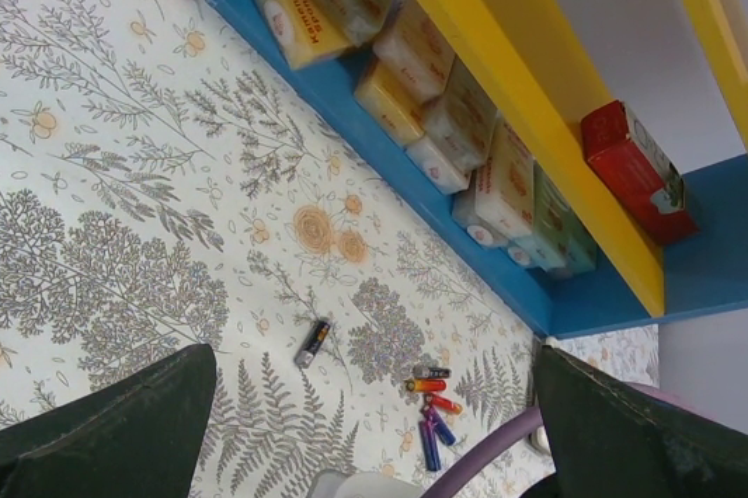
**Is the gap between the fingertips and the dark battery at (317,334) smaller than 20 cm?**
No

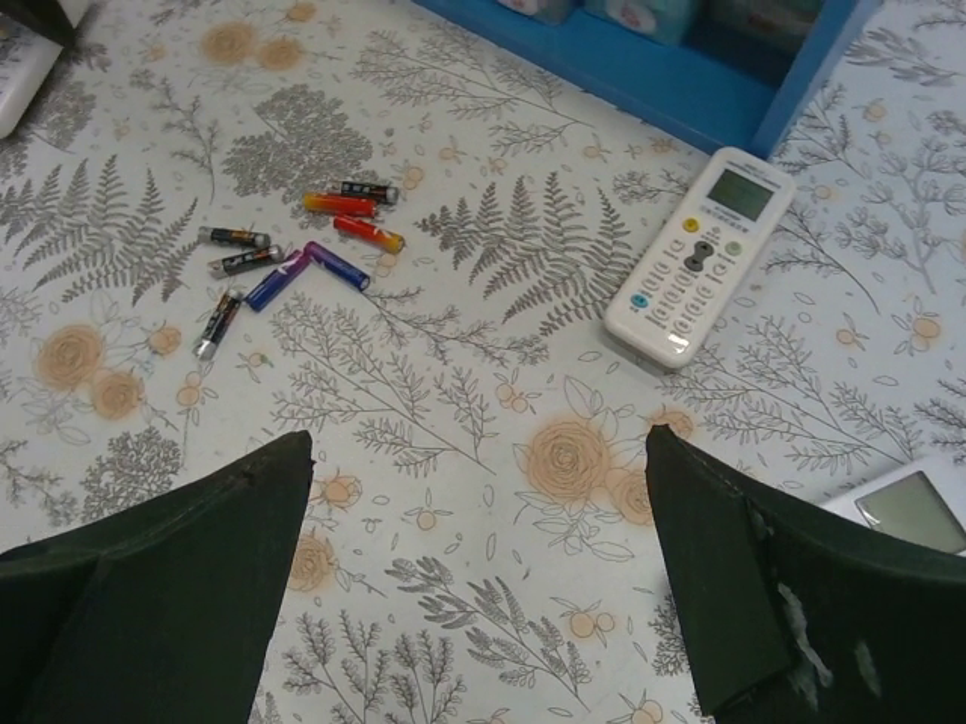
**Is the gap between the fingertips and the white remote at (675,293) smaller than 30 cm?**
Yes

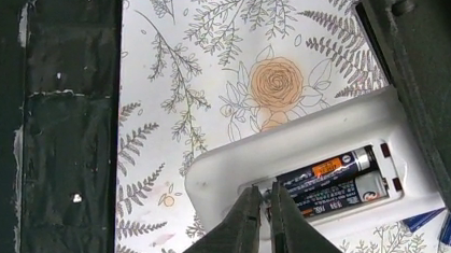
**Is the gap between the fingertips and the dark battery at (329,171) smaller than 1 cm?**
No

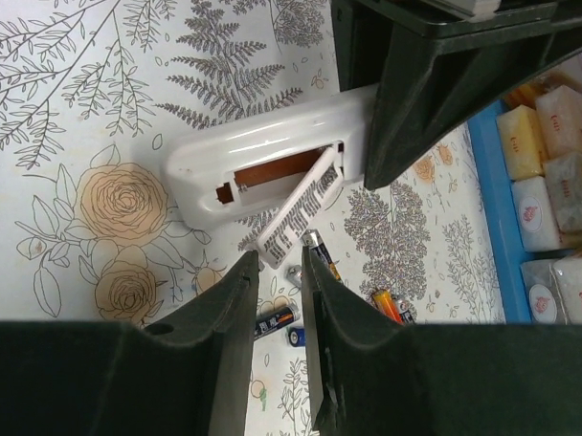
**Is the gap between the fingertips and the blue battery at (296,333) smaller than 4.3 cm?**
No

